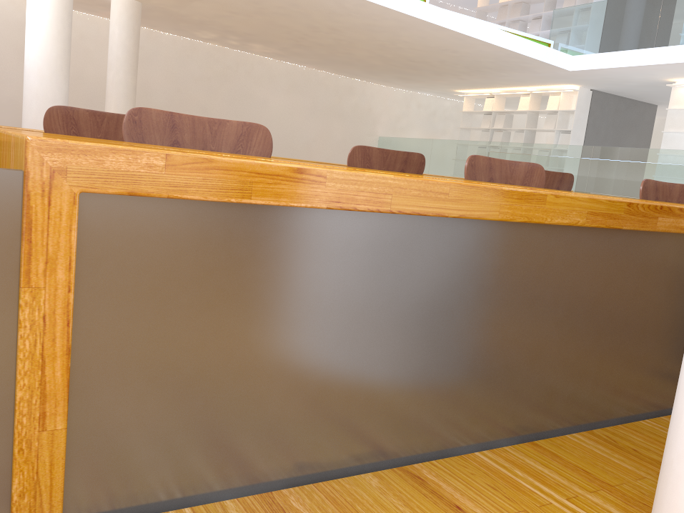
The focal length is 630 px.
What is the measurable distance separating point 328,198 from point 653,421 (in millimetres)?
849

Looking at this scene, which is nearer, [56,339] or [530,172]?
[56,339]

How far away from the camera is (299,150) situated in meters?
12.8

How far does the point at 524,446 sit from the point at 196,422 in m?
0.56

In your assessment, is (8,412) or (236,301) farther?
(236,301)

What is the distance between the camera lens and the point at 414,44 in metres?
9.56

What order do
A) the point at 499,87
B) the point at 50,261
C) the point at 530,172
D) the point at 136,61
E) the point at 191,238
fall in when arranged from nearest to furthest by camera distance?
the point at 50,261, the point at 191,238, the point at 530,172, the point at 136,61, the point at 499,87

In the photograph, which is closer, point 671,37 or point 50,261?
point 50,261

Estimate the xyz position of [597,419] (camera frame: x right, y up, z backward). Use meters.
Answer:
(0.47, -0.30, -1.16)

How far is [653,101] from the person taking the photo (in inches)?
455

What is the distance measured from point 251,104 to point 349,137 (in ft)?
7.62

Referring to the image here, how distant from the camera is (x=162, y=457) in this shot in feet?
2.38

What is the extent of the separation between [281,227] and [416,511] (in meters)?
0.39

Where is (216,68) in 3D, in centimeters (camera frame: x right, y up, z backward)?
(-232, 347, -1165)

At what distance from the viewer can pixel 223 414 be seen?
0.76 metres

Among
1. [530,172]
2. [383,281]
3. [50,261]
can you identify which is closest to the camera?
[50,261]

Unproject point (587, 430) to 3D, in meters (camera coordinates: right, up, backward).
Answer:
(0.44, -0.31, -1.15)

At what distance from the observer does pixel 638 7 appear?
28.4ft

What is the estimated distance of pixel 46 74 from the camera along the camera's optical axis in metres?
6.32

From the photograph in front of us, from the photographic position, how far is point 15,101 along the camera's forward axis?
1007 centimetres

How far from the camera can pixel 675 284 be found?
1.21 m

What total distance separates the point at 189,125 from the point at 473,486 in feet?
3.65

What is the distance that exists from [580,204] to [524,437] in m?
0.39
